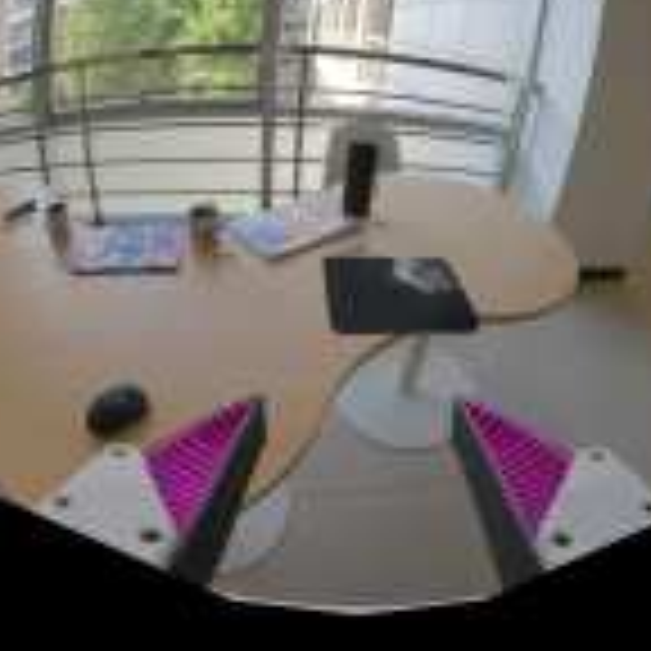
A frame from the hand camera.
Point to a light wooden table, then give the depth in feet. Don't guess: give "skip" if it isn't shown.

<79, 332>, 2 feet

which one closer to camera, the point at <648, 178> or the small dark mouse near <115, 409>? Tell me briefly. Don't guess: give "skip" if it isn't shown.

Pretty sure it's the small dark mouse near <115, 409>.

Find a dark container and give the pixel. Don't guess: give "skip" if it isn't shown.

<359, 174>

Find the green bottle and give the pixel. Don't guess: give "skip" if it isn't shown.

skip

